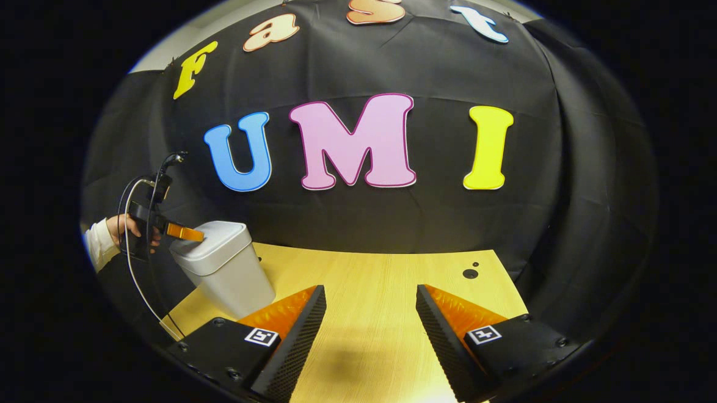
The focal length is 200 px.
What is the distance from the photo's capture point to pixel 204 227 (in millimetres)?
479

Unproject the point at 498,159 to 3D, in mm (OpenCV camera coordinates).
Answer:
(502, -178, 559)

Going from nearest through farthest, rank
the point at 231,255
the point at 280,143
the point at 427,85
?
the point at 231,255
the point at 427,85
the point at 280,143

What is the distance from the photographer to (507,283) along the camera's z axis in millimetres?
525

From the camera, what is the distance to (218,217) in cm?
75.5

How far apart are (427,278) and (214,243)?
0.690 m

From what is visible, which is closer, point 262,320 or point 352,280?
point 262,320

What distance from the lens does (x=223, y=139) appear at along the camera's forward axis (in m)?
0.584

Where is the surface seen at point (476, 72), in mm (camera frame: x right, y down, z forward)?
(402, -518, 441)

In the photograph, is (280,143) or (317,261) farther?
(317,261)

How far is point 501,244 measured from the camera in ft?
2.332

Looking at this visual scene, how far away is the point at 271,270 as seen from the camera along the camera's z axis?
69.8 cm

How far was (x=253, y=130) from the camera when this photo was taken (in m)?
0.591

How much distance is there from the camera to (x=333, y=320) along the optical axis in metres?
0.472

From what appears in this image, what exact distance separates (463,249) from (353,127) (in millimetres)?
719

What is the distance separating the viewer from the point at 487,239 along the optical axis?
2.324 ft

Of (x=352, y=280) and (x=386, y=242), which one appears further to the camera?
(x=386, y=242)

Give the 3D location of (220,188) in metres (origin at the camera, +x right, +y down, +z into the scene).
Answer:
(-0.591, -0.066, 0.682)

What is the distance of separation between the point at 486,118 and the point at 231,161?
0.947 metres

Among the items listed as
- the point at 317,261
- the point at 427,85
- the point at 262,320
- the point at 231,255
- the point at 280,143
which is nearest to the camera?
the point at 262,320

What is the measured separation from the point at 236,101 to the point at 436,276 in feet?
3.480

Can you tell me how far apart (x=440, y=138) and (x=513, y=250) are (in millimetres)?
725

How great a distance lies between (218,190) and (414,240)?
86.6 centimetres
